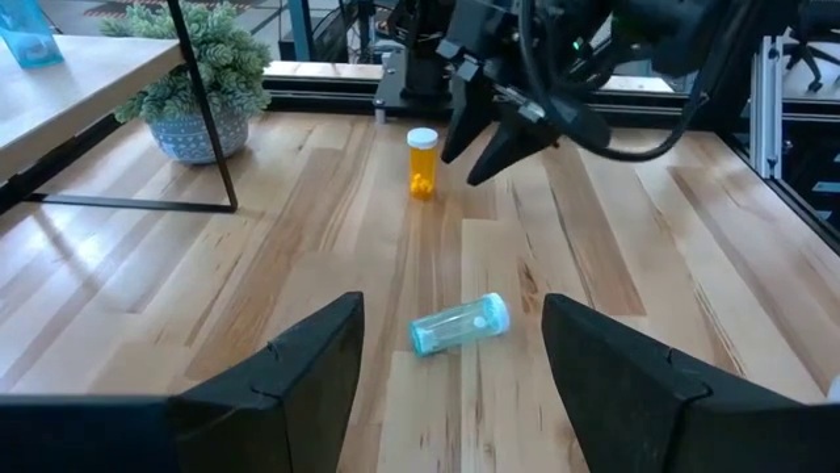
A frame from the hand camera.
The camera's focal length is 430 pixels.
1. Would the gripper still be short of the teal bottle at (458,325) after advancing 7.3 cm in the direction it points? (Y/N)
Y.
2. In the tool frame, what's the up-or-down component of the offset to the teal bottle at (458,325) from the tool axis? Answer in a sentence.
Nudge it 9.0 cm down.
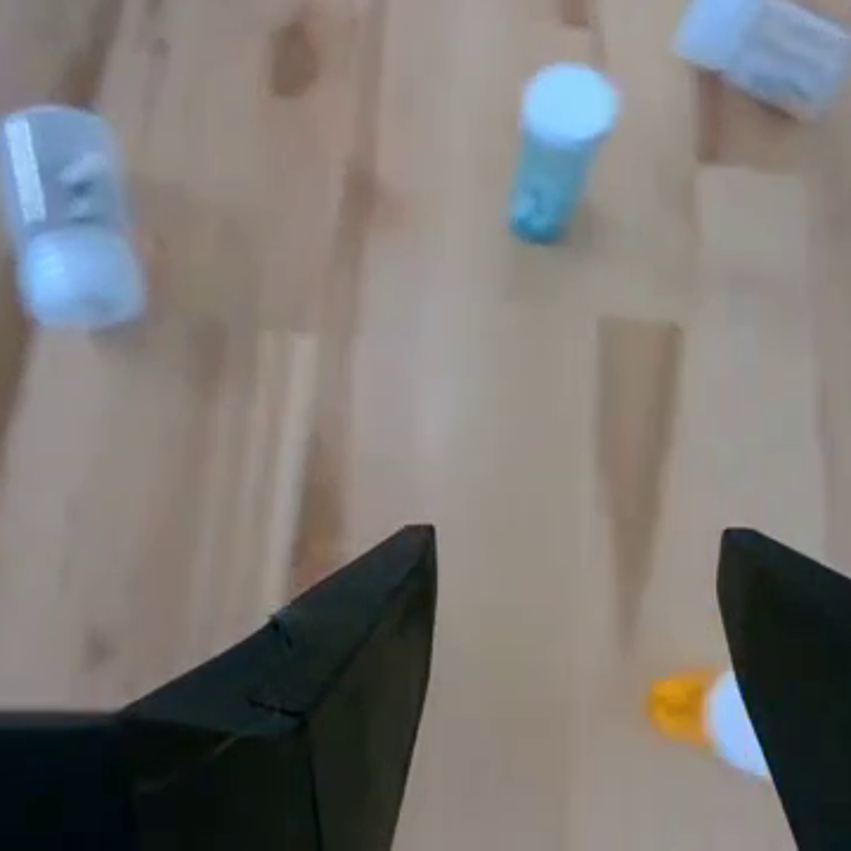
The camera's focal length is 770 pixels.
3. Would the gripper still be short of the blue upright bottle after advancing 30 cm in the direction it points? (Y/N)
N.
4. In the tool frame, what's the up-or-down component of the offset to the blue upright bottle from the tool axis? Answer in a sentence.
Nudge it 5.7 cm up.
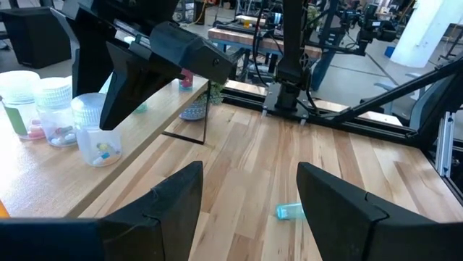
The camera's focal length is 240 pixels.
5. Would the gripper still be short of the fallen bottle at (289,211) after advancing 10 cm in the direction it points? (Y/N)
Y.
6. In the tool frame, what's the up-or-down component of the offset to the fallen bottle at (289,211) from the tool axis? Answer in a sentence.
Nudge it 18.7 cm down.
